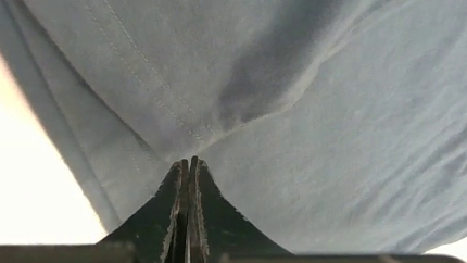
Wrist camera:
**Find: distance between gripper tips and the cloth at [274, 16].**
Around 6.6 centimeters, I'd say.

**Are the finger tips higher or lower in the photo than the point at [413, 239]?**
The finger tips are higher in the photo.

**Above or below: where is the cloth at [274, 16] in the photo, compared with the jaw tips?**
The cloth at [274, 16] appears above the jaw tips in the photo.

